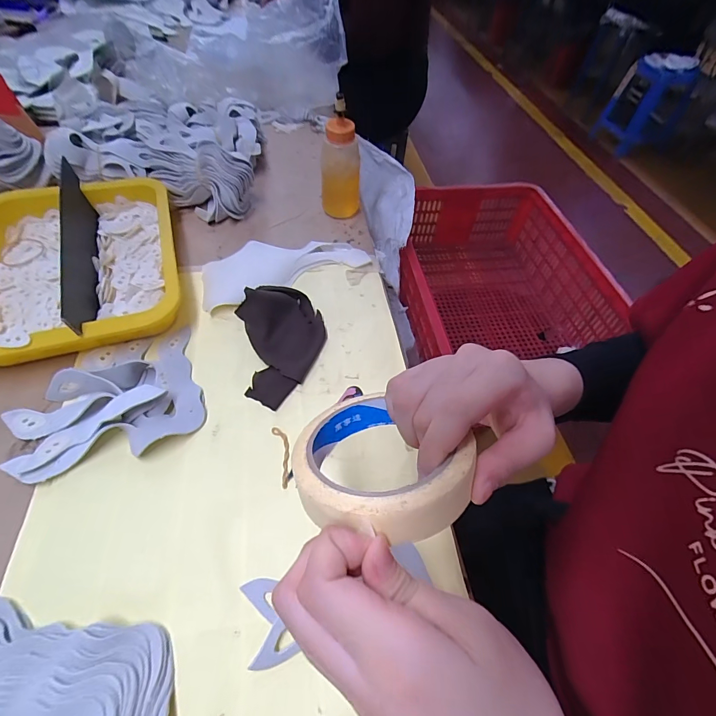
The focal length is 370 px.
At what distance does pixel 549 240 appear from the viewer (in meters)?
0.957

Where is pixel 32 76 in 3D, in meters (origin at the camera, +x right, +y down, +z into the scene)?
(-0.655, -0.566, 0.752)

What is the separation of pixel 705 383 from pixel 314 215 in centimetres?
44.6

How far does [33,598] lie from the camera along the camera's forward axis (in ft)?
0.821

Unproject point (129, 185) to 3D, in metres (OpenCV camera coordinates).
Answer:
(-0.284, -0.214, 0.463)

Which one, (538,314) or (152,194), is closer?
(152,194)

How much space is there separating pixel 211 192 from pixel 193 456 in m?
0.347

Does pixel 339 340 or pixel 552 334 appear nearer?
pixel 339 340

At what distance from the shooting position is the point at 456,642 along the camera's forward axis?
13.8cm

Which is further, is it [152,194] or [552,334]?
[552,334]

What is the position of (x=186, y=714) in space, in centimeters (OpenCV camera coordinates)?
(-10.3, 21.4, 22.4)

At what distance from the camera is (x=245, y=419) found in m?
0.334

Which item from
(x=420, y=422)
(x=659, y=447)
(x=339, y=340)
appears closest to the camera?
(x=420, y=422)

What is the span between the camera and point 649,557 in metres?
0.235

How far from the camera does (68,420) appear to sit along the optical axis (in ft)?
1.048

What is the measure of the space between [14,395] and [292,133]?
568 mm

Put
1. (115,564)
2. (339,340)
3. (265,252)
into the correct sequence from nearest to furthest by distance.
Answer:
(115,564) < (339,340) < (265,252)

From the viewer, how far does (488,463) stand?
18.7cm

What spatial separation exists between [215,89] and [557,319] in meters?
0.915

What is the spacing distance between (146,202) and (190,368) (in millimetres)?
257

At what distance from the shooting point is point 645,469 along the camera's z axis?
24.7 centimetres

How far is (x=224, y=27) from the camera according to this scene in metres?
1.120
